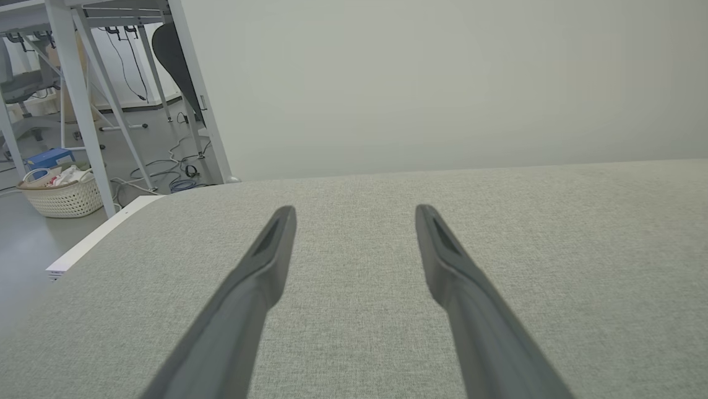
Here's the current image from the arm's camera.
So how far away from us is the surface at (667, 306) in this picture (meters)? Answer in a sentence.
The camera is separated from the surface at (667, 306) by 0.236 m.
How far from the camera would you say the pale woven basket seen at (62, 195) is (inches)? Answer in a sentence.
The distance from the camera to the pale woven basket seen at (62, 195) is 44.3 in.
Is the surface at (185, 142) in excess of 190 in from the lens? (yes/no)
No.
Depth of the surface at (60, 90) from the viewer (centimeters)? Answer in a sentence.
The surface at (60, 90) appears at a camera distance of 193.1 cm.
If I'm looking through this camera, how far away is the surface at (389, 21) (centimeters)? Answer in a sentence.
Along the camera's viewing axis, the surface at (389, 21) is 57.2 cm out.
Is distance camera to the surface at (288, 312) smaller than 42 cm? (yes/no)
Yes.
